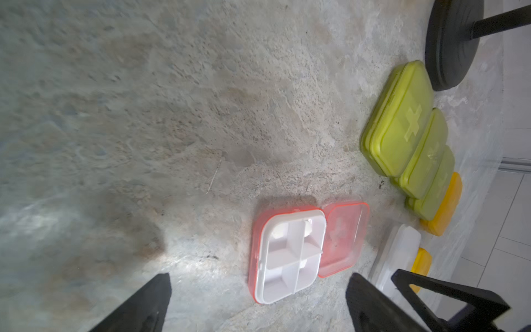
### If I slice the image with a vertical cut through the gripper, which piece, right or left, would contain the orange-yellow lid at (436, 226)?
right

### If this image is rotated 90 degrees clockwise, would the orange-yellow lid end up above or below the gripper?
below

